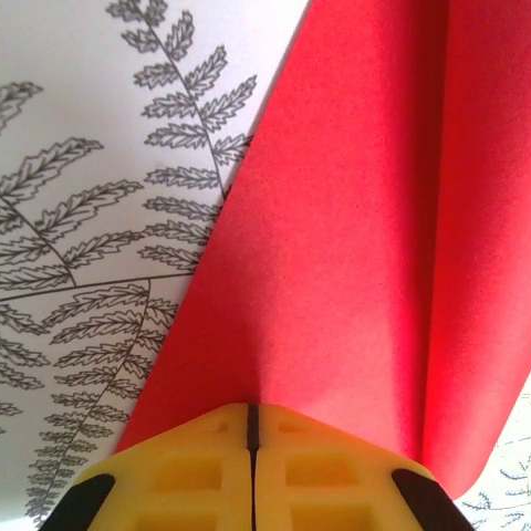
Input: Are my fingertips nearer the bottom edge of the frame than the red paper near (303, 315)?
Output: Yes.
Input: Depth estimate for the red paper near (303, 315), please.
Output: The estimated depth of the red paper near (303, 315) from the camera is 8.5cm.
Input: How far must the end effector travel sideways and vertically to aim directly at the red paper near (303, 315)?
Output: The lateral and vertical move bringing the gripper in line with the red paper near (303, 315) is 1.0cm to the right and 2.6cm up.
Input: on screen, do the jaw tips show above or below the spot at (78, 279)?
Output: The jaw tips appear below the spot at (78, 279) in the shot.
